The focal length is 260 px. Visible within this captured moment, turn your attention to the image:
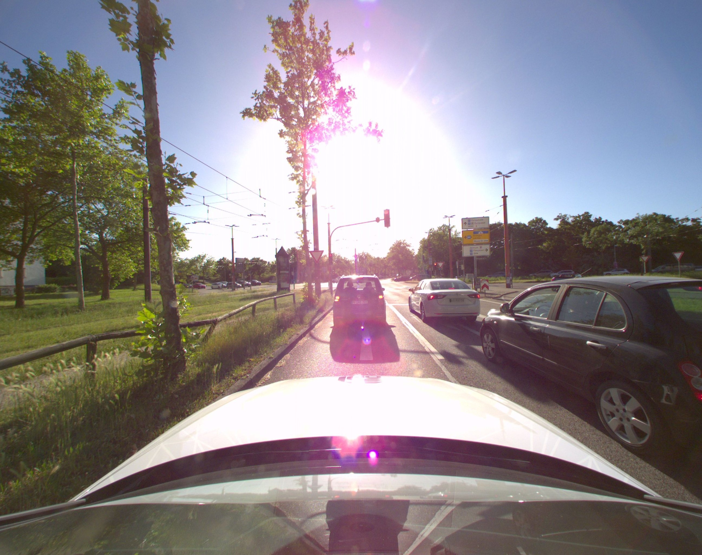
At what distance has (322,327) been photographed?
8.20 m

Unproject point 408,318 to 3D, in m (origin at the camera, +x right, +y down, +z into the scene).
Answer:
(1.94, 1.54, 9.70)

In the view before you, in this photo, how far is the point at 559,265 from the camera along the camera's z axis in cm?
6038

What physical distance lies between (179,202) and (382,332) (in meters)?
5.58

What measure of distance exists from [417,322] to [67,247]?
125 feet

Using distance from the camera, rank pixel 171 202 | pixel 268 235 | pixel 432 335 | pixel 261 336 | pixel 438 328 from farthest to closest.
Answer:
pixel 268 235 > pixel 438 328 > pixel 432 335 > pixel 261 336 > pixel 171 202

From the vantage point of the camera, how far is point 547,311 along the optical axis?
3422mm

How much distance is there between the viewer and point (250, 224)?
2270cm

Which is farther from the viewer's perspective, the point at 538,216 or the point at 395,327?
the point at 538,216

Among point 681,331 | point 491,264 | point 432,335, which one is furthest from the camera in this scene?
point 491,264

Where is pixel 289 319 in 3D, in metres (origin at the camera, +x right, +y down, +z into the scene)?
(-2.12, 1.38, 8.43)

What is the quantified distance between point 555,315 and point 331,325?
6.23 m

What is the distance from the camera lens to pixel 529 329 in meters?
3.63

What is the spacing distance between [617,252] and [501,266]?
21958 millimetres

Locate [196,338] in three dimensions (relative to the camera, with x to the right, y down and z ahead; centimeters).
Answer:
(-236, 91, 388)

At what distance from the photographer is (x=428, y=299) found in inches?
337

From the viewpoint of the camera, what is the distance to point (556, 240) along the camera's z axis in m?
61.8

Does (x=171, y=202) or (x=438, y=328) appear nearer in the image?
(x=171, y=202)

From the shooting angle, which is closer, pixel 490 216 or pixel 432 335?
pixel 432 335

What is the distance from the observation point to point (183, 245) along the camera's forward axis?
1192 inches

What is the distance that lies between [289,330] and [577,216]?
79686 mm

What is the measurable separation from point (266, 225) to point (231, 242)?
33.7m

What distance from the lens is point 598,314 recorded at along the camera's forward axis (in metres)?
3.10
